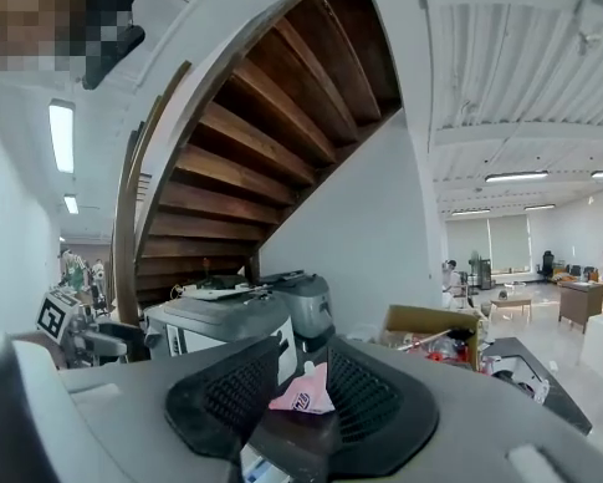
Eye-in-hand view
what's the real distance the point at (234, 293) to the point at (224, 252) 3.8ft
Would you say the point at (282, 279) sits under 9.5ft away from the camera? yes
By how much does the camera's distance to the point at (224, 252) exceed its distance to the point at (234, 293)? 3.4ft
